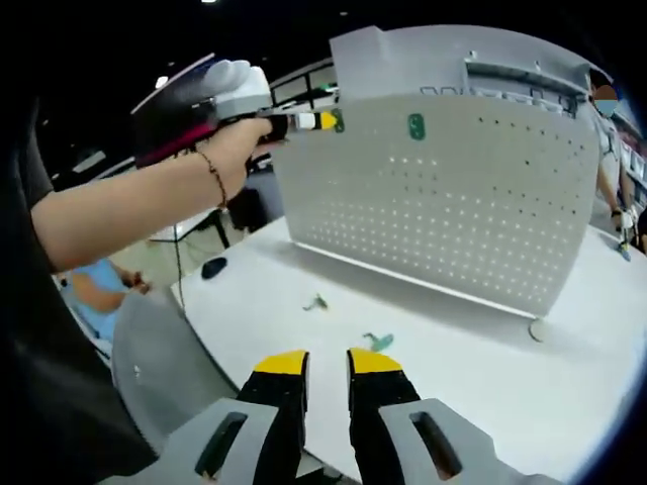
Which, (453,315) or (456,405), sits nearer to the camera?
(456,405)

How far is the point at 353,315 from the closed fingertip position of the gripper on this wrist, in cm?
27.6

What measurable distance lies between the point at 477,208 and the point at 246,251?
665 mm

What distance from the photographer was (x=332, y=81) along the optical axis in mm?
2904

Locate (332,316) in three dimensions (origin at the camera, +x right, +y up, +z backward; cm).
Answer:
(0.9, -12.7, -39.9)

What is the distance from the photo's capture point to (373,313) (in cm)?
38.9

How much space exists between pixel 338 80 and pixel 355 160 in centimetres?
279.6

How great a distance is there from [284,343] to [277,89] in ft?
16.15

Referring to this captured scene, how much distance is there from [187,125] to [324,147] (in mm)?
634

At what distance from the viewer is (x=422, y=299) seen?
1.291ft

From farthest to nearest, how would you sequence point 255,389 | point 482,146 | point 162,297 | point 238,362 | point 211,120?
1. point 162,297
2. point 238,362
3. point 482,146
4. point 211,120
5. point 255,389

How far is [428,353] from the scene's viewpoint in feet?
0.95

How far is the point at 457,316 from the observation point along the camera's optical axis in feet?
1.10

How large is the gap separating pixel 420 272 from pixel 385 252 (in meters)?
0.09

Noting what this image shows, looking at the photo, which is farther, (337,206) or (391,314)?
(337,206)

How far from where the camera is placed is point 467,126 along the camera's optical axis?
0.22 meters

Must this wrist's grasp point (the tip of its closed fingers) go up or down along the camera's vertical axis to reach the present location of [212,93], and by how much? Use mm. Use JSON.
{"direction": "up", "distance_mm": 223}

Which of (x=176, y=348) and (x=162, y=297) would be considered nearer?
(x=176, y=348)

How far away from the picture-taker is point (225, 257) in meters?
0.68

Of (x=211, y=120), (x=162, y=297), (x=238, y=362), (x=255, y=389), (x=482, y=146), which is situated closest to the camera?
(x=255, y=389)

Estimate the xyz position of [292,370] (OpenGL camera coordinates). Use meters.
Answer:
(-0.015, -0.051, -0.080)

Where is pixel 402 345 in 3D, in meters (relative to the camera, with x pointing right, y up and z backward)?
(0.125, -0.157, -0.317)

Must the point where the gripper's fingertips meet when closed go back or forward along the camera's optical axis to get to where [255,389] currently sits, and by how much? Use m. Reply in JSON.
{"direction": "back", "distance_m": 0.064}

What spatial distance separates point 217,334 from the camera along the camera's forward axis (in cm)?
38.8

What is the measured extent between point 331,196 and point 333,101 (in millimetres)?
3662

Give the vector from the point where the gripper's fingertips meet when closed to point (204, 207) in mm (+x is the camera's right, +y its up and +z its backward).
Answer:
(-124, 95, -43)

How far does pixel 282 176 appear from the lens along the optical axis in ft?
1.80
